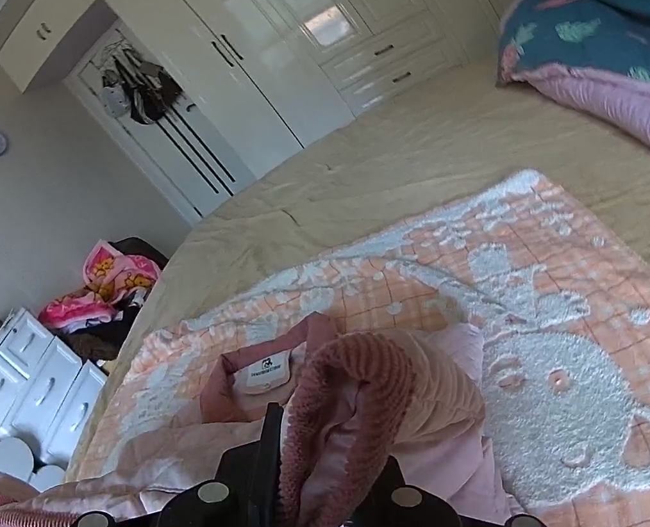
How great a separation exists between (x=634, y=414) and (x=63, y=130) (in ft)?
11.455

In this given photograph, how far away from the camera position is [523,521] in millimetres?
62

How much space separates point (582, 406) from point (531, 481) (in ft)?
0.264

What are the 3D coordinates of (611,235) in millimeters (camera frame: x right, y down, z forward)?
(353, -49, 394)

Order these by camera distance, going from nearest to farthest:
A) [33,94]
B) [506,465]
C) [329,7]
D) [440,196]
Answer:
[506,465]
[440,196]
[329,7]
[33,94]

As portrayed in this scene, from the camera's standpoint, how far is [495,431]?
1.005 ft

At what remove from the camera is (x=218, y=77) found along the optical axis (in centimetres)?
232.1

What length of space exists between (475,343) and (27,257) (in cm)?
242.8

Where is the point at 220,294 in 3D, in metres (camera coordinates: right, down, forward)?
(-0.251, 0.071, 0.928)

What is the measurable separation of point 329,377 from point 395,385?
15 mm

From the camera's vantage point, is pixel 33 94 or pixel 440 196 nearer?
pixel 440 196

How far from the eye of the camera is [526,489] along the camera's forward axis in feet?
0.808

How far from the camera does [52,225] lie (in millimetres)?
2121

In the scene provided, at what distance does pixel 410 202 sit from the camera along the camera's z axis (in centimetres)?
74.5

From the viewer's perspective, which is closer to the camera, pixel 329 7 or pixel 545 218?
pixel 545 218

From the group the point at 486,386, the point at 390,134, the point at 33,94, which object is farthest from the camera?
the point at 33,94

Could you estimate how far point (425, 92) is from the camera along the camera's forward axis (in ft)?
4.519

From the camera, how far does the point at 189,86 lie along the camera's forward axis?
7.704 feet

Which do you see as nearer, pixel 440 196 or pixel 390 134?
pixel 440 196

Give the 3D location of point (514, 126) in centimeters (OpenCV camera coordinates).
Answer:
(41.8, -31.8, 76.9)

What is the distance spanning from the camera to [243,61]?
2256 millimetres

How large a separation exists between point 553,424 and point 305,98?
2.462 meters

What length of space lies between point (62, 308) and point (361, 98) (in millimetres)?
2124
